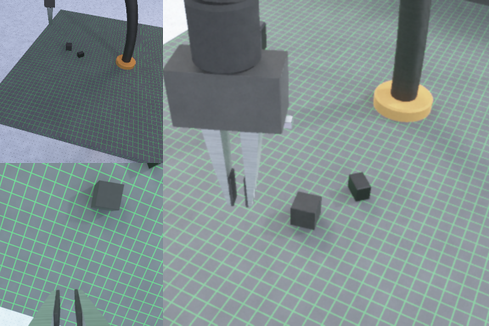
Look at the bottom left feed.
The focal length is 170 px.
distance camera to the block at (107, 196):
19.3 cm
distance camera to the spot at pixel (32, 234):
21.8 cm
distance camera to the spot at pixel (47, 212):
21.6 cm
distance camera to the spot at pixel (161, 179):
22.6 cm
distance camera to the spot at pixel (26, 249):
22.0 cm
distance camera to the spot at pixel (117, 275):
24.1 cm
